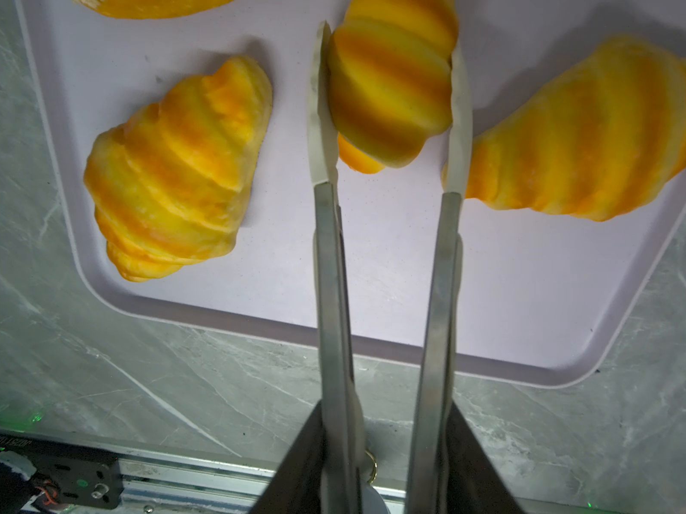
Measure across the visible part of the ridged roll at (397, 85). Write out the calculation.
Real size ≈ 5.1 cm
Endpoints: (329, 85), (450, 85)
Size in the image = 450 - 329 = 121 px
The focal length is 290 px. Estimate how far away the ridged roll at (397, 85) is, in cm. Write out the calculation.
Depth = focal length * real size / size in the image = 290 * 5.1 / 121 = 12.2 cm
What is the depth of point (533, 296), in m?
0.21
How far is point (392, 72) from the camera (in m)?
0.12
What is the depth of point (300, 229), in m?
0.20
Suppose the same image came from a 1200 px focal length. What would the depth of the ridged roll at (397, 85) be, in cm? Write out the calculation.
Depth = focal length * real size / size in the image = 1200 * 5.1 / 121 = 50.6 cm
